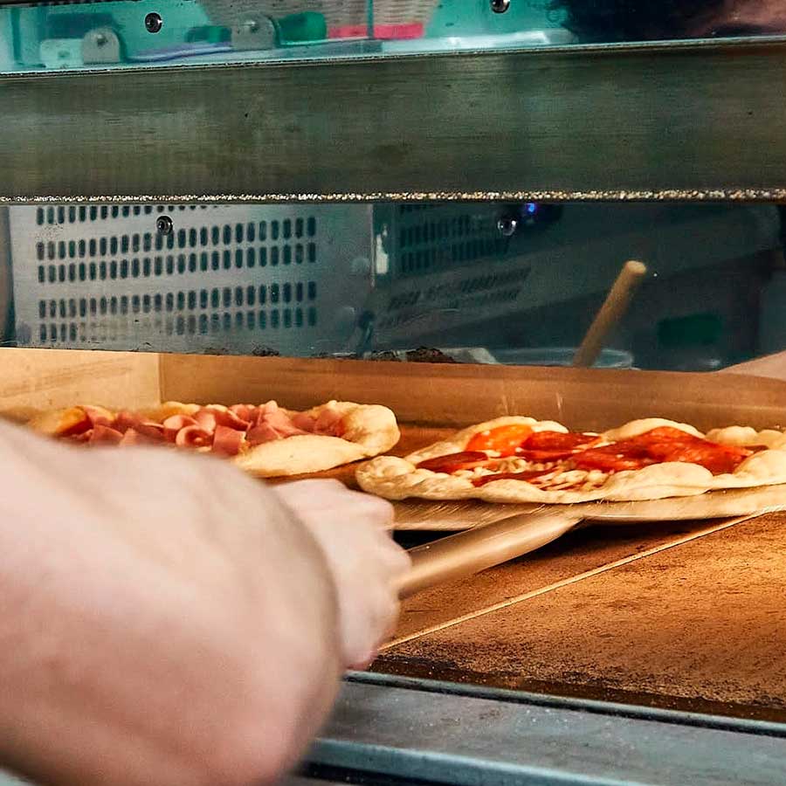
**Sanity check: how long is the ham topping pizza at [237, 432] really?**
Around 29 cm

